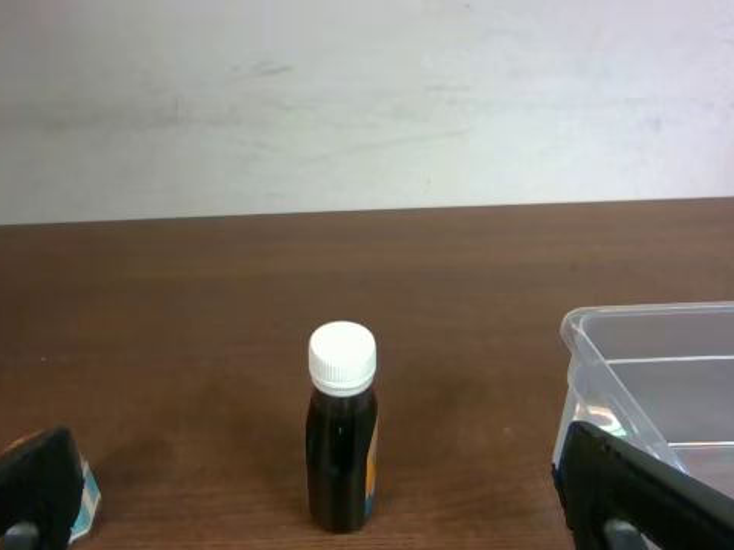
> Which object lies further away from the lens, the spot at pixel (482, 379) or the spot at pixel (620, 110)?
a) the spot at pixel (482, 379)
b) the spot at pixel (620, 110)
b
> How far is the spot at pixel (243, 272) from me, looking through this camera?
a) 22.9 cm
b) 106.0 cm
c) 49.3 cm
c
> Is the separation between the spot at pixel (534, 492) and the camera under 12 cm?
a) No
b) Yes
a
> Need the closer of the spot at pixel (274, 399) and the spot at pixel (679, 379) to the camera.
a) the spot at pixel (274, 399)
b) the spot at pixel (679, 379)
b
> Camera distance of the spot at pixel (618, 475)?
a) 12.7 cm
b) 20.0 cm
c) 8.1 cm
c
